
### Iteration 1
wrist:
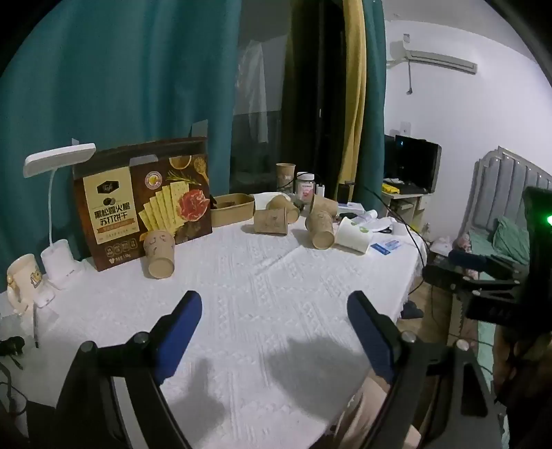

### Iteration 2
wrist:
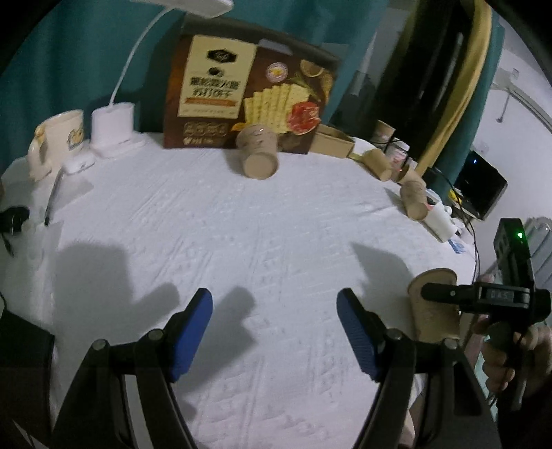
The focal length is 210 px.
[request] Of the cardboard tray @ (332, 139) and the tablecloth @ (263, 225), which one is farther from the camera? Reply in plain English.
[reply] The cardboard tray, I'd say.
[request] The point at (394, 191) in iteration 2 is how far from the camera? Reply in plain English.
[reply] Close to 0.498 m.
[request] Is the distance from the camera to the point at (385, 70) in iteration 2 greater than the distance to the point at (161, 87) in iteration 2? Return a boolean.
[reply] true
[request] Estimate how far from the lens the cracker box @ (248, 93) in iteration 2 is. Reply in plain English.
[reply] Looks like 0.317 m.
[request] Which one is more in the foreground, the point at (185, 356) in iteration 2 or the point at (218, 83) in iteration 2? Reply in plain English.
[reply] The point at (185, 356) in iteration 2 is closest.
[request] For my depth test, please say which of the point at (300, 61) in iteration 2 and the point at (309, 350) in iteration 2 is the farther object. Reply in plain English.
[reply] The point at (300, 61) in iteration 2, by depth.
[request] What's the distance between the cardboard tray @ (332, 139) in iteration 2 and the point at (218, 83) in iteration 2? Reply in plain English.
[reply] It's about 0.321 m.
